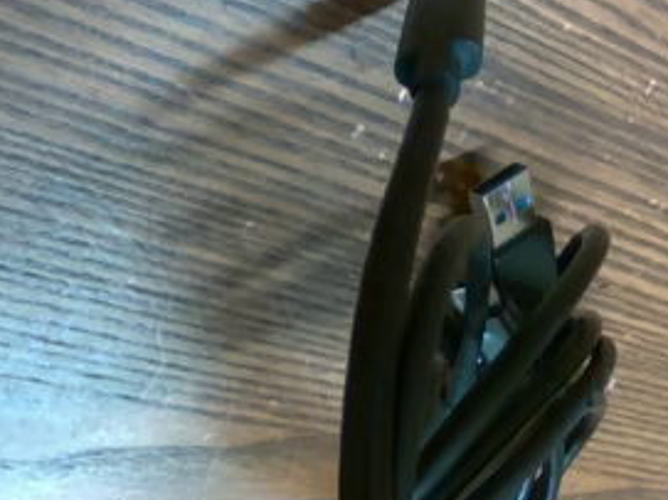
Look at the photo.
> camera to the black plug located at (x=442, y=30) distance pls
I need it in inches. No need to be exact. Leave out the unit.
5
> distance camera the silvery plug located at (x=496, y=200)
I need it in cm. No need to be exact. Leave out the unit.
16
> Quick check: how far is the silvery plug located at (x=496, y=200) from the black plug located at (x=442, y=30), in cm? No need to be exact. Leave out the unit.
4
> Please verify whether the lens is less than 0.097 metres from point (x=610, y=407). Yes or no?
No.
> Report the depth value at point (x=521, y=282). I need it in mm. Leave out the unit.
161
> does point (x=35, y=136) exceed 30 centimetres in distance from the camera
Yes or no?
No.
